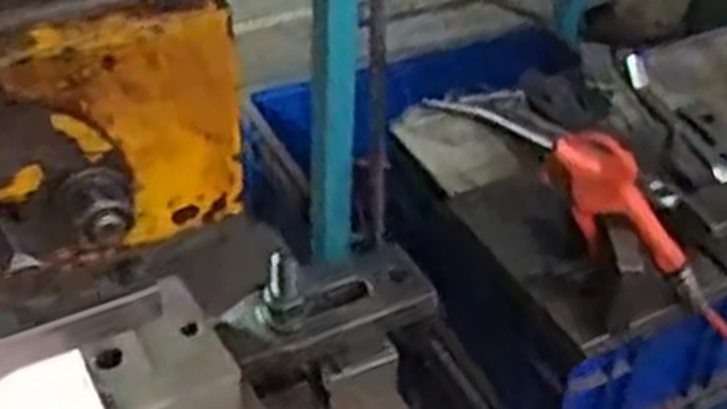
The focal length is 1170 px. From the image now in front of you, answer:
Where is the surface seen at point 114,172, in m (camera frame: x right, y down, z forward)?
(-0.081, -0.010, 0.400)

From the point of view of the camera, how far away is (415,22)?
6.416 ft

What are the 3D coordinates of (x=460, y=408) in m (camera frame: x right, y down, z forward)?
(0.093, 0.195, 1.116)

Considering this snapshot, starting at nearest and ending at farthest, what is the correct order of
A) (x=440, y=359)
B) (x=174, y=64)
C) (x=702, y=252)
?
(x=174, y=64) → (x=702, y=252) → (x=440, y=359)

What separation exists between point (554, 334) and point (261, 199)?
569 millimetres

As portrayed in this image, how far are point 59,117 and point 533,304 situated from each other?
602 millimetres

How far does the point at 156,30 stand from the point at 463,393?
0.782 m

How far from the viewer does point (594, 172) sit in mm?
839

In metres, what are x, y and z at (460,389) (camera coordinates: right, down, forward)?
(0.092, 0.176, 1.109)

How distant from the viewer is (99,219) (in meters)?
0.393

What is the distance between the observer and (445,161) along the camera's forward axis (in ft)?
3.293

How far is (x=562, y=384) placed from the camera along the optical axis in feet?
3.211

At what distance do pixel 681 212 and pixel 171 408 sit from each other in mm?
506

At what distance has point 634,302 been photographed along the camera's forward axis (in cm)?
85.5

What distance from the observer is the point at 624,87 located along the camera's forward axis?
1.091 metres

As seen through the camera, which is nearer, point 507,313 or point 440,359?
point 507,313

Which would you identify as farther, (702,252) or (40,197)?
(702,252)

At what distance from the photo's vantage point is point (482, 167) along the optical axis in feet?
3.385

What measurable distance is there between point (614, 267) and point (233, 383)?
0.377 meters

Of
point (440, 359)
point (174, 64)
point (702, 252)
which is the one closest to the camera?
point (174, 64)

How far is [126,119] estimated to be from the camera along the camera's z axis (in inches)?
15.51

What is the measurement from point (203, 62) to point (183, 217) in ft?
0.210

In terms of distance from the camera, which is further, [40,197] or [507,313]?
[507,313]
